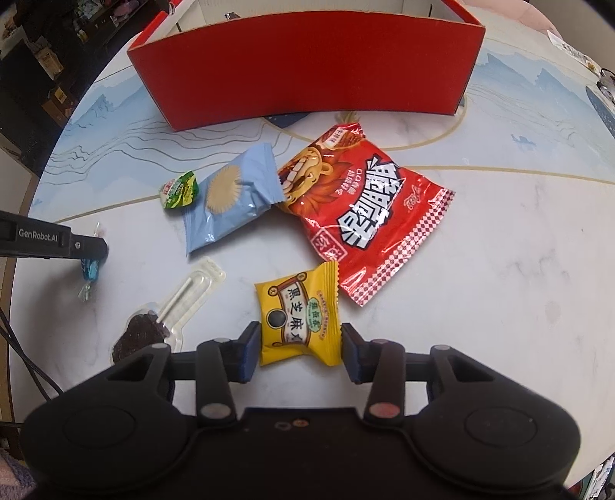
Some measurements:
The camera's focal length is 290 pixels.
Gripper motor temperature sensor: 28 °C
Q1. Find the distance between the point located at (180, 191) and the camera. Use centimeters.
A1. 20.0

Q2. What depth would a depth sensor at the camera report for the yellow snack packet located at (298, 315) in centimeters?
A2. 14.1

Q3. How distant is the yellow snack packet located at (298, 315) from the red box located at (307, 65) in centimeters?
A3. 18.3

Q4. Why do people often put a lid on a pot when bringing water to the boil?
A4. A lid traps heat, so the water boils sooner.

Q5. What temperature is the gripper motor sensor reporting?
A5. The gripper motor sensor reports 28 °C.

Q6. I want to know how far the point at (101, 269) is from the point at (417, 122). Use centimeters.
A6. 31.4

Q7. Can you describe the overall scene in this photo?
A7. Several wrapped snacks and sweets lie on a pale table decorated with blue mountain designs, with a red box at the far side. A black gripper reaches in from the bottom of the view, its jaws on either side of one of the packets. Another dark gripper arm comes in from the left, holding a small blue wrapped item.

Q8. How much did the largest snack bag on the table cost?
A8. Can't tell from the photo.

